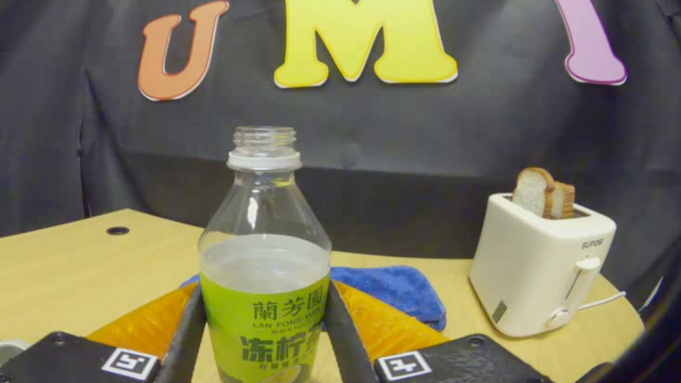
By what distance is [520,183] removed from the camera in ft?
1.317

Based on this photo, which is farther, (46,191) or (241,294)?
(46,191)

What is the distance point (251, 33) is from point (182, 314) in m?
0.682

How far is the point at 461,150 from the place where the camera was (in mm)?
492

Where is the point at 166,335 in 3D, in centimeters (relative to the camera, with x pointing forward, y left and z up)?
(8.3, 5.7, -6.2)

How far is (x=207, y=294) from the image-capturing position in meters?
0.115

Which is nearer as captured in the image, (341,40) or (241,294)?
(241,294)

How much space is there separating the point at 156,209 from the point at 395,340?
0.828m

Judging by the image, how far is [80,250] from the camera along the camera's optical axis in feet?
1.388

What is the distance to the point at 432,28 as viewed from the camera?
46.5 cm

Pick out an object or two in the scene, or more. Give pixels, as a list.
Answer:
- water bottle (264, 278)

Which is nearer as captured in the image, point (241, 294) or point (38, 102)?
point (241, 294)

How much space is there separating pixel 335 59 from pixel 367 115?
0.457 ft

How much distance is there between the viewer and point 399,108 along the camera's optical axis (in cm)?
51.0

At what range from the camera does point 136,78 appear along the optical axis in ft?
2.359

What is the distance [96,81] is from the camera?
2.595 feet

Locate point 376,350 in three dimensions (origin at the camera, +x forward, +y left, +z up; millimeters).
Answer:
(90, -16, -62)

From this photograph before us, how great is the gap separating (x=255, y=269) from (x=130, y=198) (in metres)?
0.910
